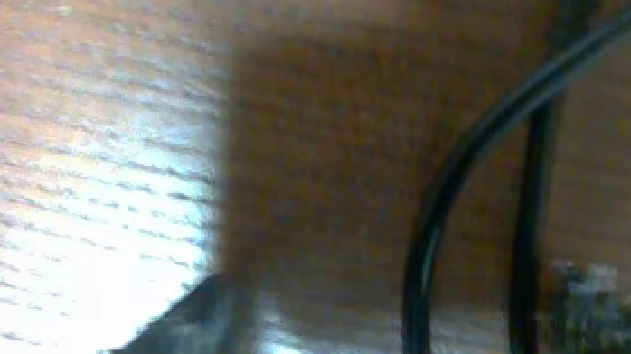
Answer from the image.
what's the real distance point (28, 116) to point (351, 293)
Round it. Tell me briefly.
About 6 cm apart.
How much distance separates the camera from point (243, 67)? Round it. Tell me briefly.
About 10 cm.
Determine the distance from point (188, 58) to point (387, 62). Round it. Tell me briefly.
Close to 3 cm.
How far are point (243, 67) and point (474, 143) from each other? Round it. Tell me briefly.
~4 cm
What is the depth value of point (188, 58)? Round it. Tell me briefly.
I'd say 10 cm.
